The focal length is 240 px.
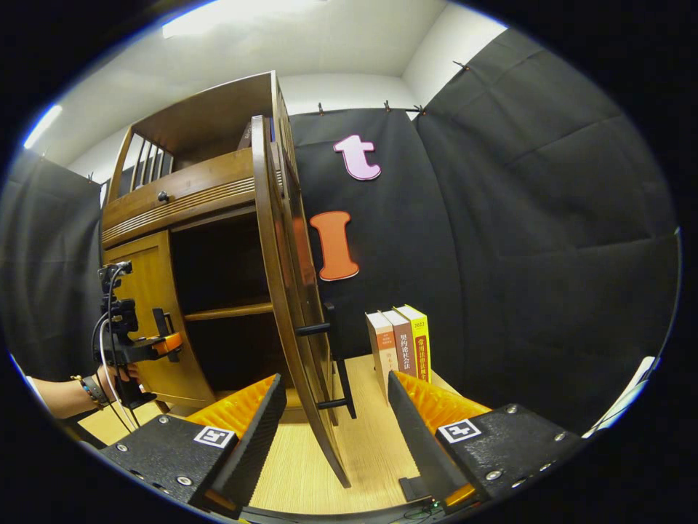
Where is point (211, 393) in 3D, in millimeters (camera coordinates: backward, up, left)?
(-416, -371, 335)

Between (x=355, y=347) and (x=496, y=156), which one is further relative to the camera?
(x=355, y=347)

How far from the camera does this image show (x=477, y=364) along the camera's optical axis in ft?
2.970

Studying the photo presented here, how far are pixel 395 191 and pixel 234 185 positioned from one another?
0.776 m

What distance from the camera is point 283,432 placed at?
441 millimetres

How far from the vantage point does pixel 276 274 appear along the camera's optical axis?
0.499 ft

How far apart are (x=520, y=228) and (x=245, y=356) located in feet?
3.945

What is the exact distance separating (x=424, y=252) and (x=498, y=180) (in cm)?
49.3

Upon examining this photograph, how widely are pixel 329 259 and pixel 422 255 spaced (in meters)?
0.414

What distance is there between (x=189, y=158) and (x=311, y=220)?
0.706 metres

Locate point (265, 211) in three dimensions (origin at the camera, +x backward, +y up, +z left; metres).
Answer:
(-0.153, 0.041, 0.058)

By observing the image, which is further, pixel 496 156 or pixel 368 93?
pixel 368 93

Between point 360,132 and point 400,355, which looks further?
point 360,132

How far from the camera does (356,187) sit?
39.85 inches

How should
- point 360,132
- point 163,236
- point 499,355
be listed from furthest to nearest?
point 360,132 > point 499,355 > point 163,236

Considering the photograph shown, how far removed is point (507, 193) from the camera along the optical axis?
716 millimetres

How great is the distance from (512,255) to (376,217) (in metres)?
0.608

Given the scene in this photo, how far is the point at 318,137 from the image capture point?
3.346 ft

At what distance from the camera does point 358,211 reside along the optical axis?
3.300 ft

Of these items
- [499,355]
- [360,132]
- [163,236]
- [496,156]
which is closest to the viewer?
[163,236]

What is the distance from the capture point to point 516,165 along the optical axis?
24.84 inches

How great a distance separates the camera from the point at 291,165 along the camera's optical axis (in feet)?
1.887

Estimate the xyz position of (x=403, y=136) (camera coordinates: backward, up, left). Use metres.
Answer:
(-1.052, 0.757, -0.300)
